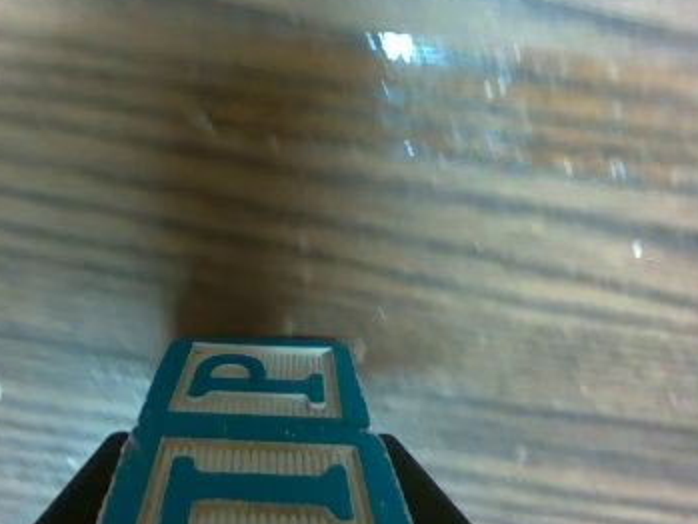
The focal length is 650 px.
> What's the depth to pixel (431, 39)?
4.0 in.
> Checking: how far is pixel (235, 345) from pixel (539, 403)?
2.2 in.
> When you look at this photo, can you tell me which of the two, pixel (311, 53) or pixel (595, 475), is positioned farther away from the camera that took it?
Pixel (595, 475).
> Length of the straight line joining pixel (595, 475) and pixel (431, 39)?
3.3 in.
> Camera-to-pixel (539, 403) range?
4.7 in.
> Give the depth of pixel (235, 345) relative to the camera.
4.2 in.
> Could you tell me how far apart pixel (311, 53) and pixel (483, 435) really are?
2.9 in.
